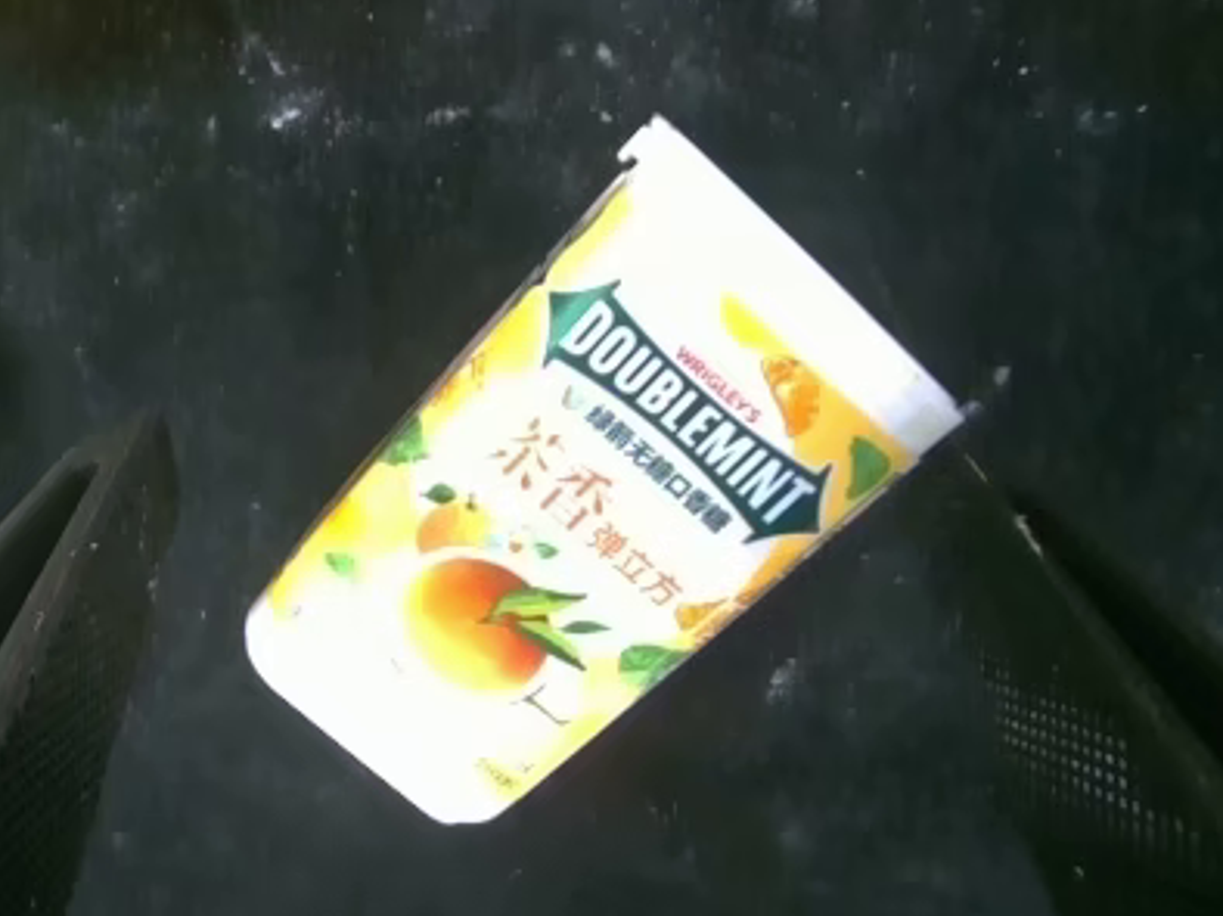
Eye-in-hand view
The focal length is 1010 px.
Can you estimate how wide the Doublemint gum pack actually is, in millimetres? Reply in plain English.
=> About 41 mm.
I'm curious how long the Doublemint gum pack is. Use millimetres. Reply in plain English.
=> 79 mm, roughly.
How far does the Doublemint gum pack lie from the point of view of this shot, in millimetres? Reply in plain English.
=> Roughly 109 mm.
